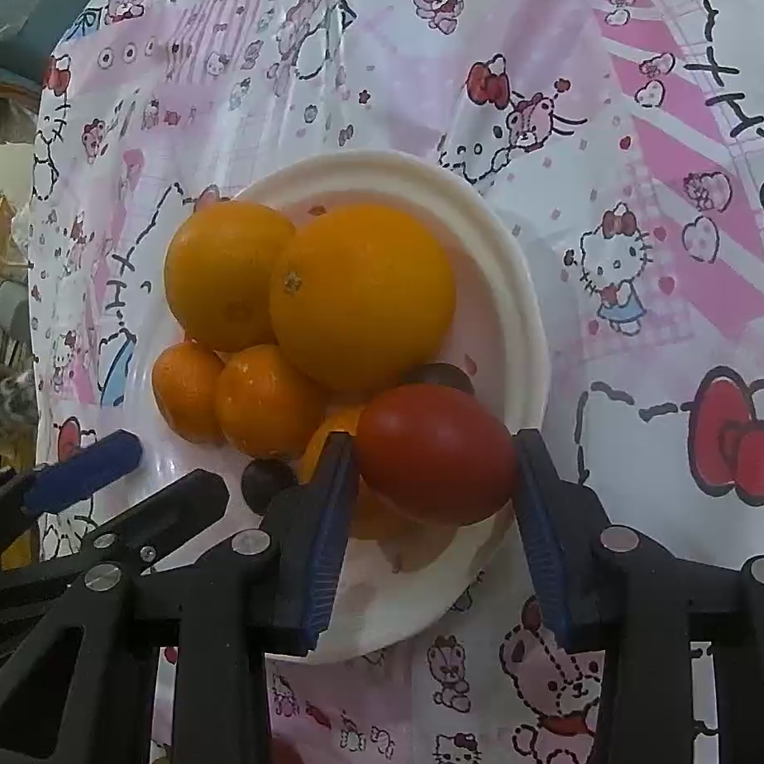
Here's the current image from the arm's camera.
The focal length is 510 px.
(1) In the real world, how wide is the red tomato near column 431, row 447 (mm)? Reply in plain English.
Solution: From the image, the width of the red tomato near column 431, row 447 is estimated at 37 millimeters.
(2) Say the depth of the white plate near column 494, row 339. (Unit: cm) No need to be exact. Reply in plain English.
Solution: The white plate near column 494, row 339 lies at roughly 16 centimeters from the camera.
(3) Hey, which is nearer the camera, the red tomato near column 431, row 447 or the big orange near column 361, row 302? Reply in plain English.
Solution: Depth-wise, of the red tomato near column 431, row 447 and the big orange near column 361, row 302, the nearer is the red tomato.
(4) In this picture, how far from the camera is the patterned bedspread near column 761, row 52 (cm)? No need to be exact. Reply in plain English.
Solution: In camera coordinates, the patterned bedspread near column 761, row 52 has a depth of 13 centimeters.
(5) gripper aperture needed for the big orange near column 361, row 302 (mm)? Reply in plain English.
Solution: To grasp the big orange near column 361, row 302, the gripper must open about 61 millimeters.
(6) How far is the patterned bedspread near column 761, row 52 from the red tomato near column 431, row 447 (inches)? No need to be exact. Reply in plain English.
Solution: The estimated distance from the red tomato near column 431, row 447 to the patterned bedspread near column 761, row 52 is 6 inches.
